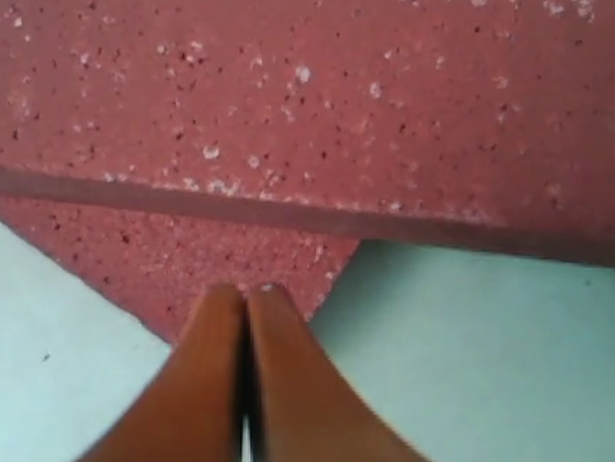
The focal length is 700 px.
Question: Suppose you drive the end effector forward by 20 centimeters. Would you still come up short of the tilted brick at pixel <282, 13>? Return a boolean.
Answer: false

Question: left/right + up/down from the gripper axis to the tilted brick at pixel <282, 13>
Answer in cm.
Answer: 1.0 right; 4.2 up

